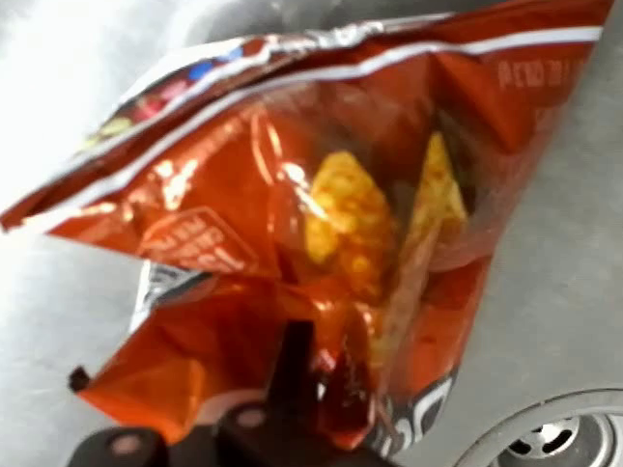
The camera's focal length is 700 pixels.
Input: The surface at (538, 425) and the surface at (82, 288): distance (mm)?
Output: Approximately 161 mm
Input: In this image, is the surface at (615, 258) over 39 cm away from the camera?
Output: No
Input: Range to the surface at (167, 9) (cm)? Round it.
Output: Approximately 18 cm
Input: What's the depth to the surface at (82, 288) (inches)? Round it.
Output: Approximately 8 in
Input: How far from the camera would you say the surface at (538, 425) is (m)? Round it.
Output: Approximately 0.25 m
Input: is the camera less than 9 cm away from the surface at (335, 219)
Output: No
